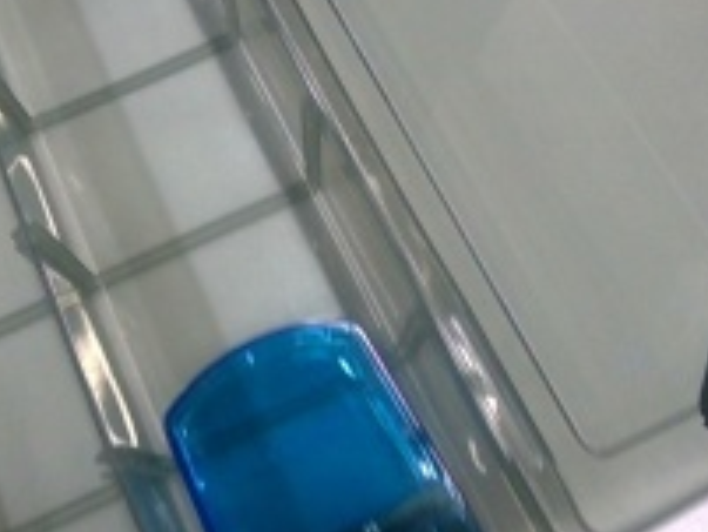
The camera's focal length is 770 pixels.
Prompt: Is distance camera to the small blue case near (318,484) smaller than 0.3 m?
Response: yes

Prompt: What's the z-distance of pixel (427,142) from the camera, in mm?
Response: The depth is 199 mm.

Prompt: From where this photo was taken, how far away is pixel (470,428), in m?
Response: About 0.157 m from the camera.

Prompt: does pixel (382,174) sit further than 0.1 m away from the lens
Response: yes

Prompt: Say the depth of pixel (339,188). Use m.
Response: It's about 0.187 m away.

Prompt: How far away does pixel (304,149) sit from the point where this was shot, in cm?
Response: 18.6 cm or so.

